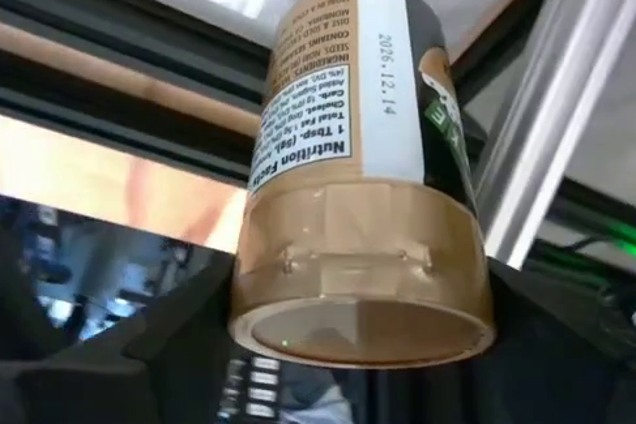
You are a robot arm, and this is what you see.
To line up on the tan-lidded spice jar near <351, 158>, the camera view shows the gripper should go up.
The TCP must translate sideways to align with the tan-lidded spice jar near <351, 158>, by 0.3 cm to the left.
